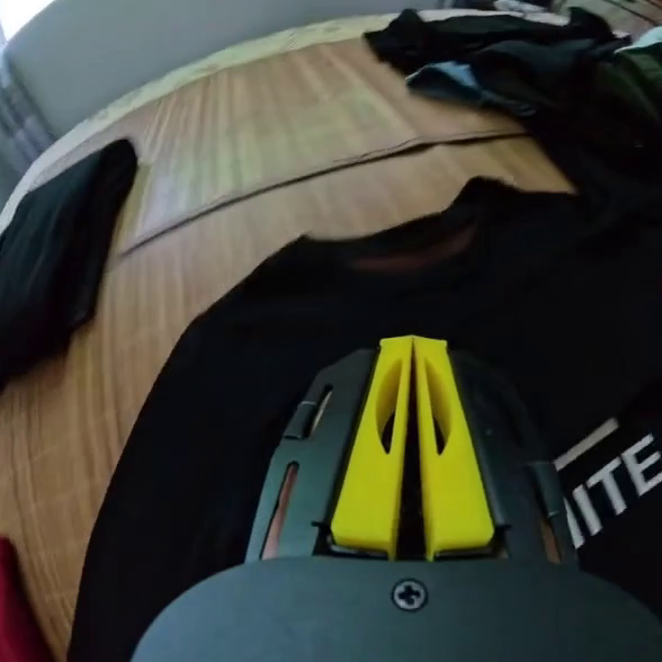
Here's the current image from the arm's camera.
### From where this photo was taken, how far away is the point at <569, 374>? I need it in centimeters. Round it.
27 centimeters or so.

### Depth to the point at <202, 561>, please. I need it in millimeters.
The camera is 287 millimeters from the point at <202, 561>.

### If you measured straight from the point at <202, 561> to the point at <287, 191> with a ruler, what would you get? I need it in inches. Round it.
I get 20 inches.

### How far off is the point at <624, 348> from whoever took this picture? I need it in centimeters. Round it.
26 centimeters.

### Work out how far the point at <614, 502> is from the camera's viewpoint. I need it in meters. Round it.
0.21 meters, roughly.

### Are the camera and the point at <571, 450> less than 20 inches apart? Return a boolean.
True

